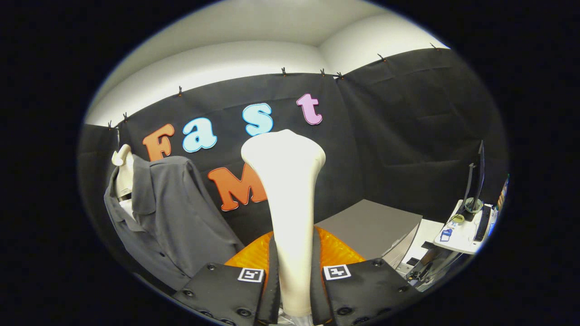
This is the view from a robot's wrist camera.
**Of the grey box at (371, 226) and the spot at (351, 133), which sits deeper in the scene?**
The spot at (351, 133) is further.

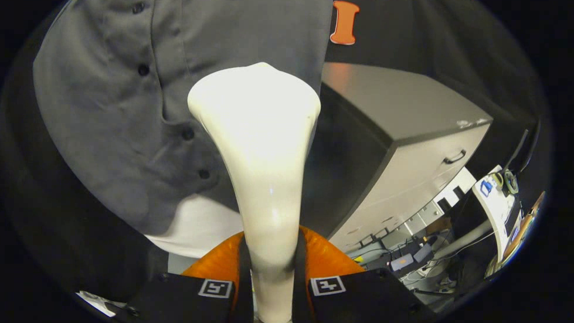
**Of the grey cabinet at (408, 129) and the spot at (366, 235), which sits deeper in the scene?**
The spot at (366, 235) is further.

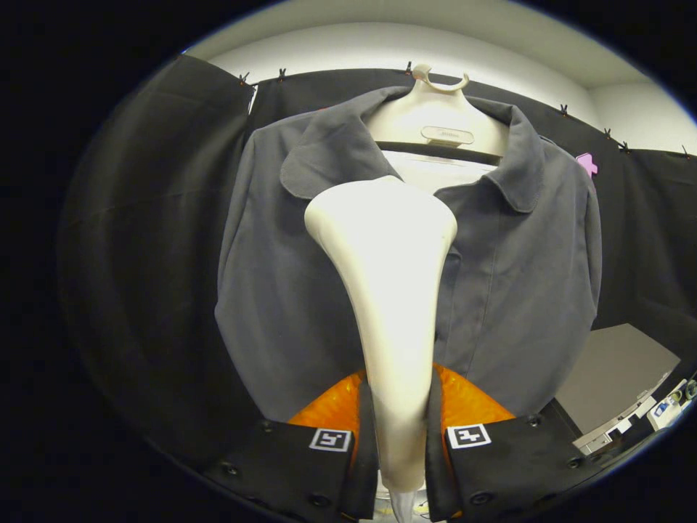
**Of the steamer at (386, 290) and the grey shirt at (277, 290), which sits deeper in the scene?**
The grey shirt is further.

